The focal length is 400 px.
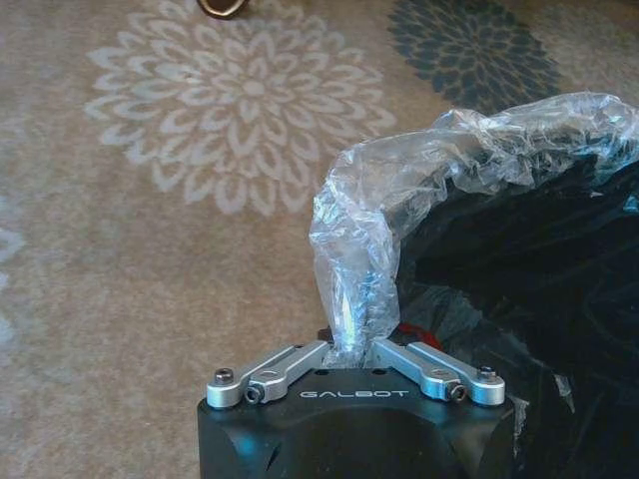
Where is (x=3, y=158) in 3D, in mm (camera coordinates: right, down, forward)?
(-381, -104, 468)

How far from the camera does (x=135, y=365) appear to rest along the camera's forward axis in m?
0.409

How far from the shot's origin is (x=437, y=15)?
80.8 cm

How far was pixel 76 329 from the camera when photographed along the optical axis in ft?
1.344

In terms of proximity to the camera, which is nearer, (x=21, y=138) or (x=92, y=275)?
(x=92, y=275)

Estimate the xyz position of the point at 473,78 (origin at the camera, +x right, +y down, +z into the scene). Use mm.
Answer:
(291, -319, 748)

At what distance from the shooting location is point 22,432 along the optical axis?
1.194ft

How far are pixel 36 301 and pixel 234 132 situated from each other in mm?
321

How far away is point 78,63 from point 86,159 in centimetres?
16.5

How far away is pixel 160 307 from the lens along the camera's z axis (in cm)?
44.0

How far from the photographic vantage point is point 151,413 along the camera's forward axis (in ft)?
1.293

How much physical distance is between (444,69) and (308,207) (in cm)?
42.3

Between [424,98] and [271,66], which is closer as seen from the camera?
[271,66]

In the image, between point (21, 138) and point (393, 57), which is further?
point (393, 57)

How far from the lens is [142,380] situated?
40.5cm

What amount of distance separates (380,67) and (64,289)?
597 millimetres

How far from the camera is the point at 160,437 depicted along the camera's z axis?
1.271 feet
